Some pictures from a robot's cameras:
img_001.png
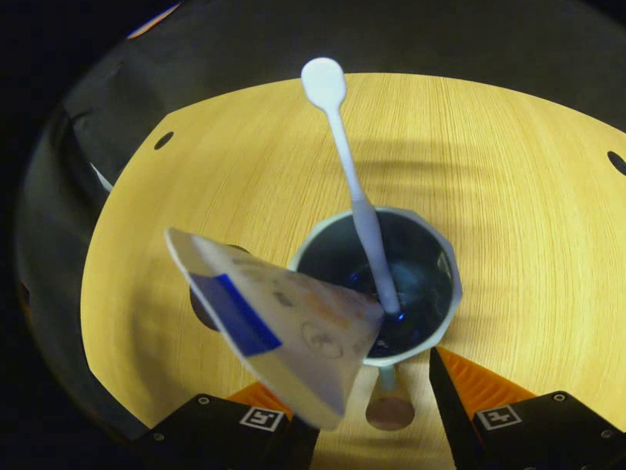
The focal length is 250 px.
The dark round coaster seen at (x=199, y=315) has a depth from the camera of 228 millimeters.
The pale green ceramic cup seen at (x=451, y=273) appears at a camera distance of 90 millimeters.
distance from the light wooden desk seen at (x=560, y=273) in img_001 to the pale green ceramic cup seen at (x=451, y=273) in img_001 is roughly 171 millimeters
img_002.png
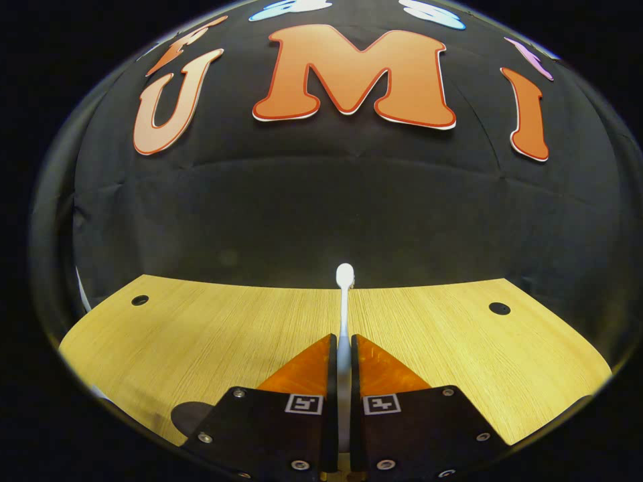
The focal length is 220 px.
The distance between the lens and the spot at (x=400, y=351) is 258 millimeters.
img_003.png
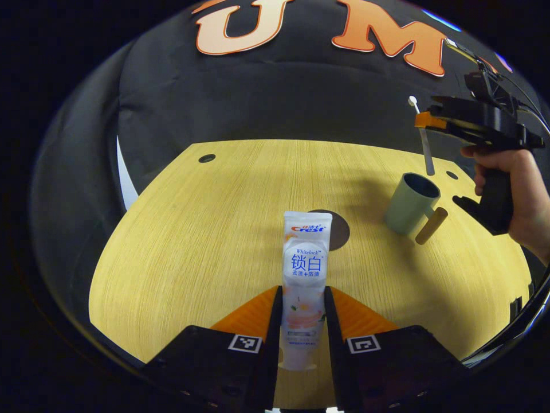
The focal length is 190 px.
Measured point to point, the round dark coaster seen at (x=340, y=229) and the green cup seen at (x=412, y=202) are 142 millimeters apart.
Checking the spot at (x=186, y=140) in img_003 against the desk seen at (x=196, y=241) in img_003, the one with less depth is the desk seen at (x=196, y=241) in img_003.
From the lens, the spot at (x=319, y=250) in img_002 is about 414 millimeters away.
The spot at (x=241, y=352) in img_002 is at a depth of 261 millimeters.
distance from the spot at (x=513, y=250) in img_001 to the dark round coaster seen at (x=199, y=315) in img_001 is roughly 312 millimeters
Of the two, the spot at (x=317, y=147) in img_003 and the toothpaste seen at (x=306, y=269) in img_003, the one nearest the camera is the toothpaste seen at (x=306, y=269) in img_003.
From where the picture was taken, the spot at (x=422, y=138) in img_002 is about 300 millimeters away.
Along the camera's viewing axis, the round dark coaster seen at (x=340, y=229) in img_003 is 314 millimeters out.
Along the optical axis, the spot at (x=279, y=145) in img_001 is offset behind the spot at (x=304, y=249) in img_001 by 171 millimeters.
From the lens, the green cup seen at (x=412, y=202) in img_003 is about 238 millimeters away.
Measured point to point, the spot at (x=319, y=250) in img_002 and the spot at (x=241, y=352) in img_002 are 253 millimeters apart.
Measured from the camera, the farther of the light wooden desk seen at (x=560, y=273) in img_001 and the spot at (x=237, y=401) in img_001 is the light wooden desk seen at (x=560, y=273) in img_001.
